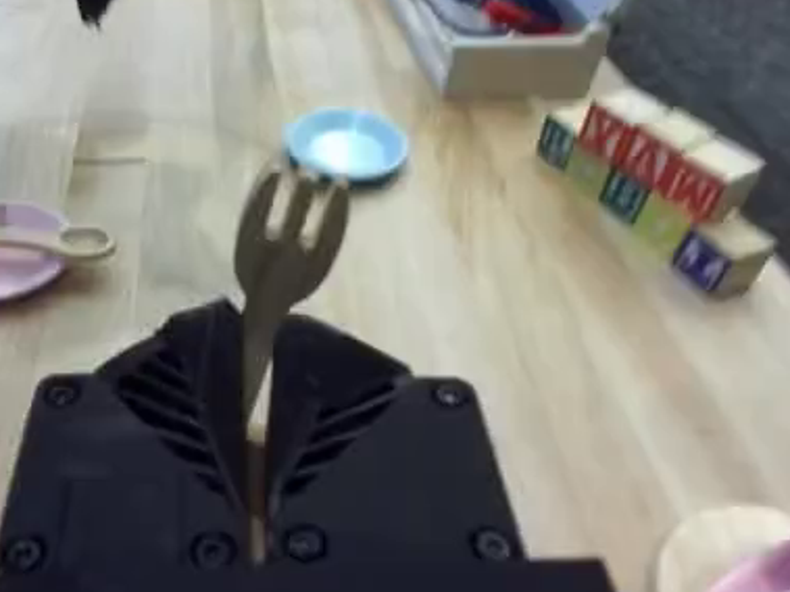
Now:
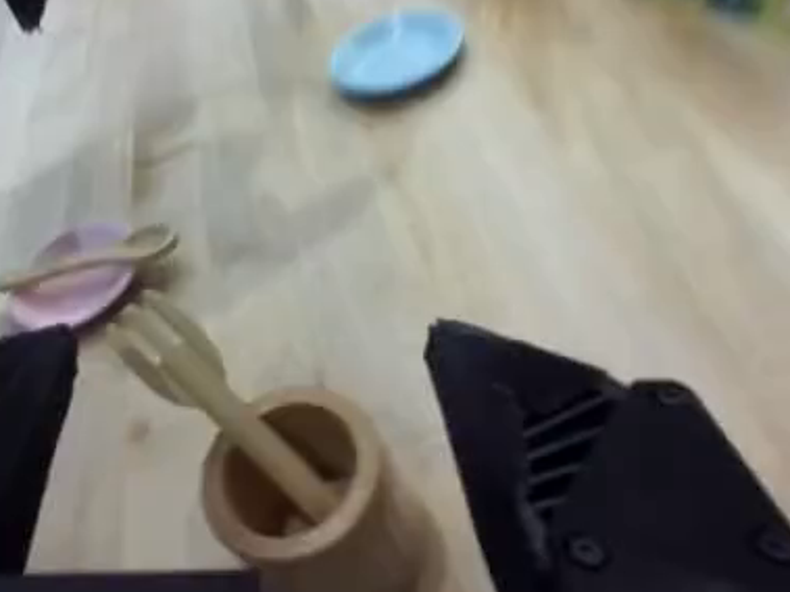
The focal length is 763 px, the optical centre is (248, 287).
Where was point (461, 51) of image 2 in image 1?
[402, 165]
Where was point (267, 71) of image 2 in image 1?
[222, 117]
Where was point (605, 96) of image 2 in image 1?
[510, 246]
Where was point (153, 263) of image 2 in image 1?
[82, 264]
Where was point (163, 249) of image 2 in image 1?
[99, 254]
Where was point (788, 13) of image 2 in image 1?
[659, 229]
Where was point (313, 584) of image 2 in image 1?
out of view
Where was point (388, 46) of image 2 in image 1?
[340, 136]
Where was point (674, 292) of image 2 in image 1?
[538, 426]
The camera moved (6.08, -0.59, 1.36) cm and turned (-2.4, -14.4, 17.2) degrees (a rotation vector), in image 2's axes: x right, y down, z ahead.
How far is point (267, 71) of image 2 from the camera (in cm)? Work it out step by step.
In image 1: (222, 117)
Lens distortion: small
Without the rotation = (222, 117) rotated by (2.4, 14.4, -17.2) degrees = (358, 67)
Parallax in x = 358 − 267 = 91 px
Pixels from centre = 358 − 248 = 110 px
Depth = (focal length × move right − pixels from centre × move ahead) / parallax = (763 × 6.08 − 110 × 1.36) / 91 = (4639.04 − 149.6) / 91 = 4489.44 / 91 = 49.3 cm
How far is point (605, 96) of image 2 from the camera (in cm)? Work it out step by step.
In image 1: (510, 246)
Lens distortion: small
Without the rotation = (510, 246) rotated by (2.4, 14.4, -17.2) degrees = (715, 90)
Parallax in x = 715 − 605 = 110 px
Pixels from centre = 715 − 248 = 467 px
Depth = (focal length × move right − pixels from centre × move ahead) / parallax = (763 × 6.08 − 467 × 1.36) / 110 = (4639.04 − 635.12) / 110 = 4003.92 / 110 = 36.4 cm
